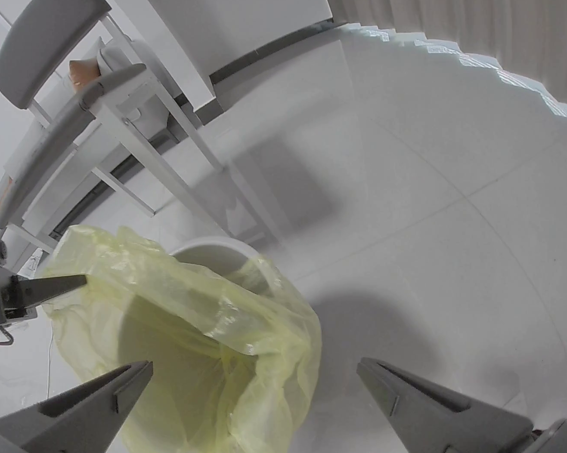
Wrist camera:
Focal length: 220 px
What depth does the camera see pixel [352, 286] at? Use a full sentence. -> From the viewpoint of this photo, pixel [352, 286] is 15.6in away.
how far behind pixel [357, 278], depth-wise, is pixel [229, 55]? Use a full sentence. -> Pixel [229, 55] is more remote from the camera than pixel [357, 278] by 41.5in.
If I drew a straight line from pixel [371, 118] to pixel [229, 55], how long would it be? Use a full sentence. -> Going straight from pixel [371, 118] to pixel [229, 55] covers 55.5in.
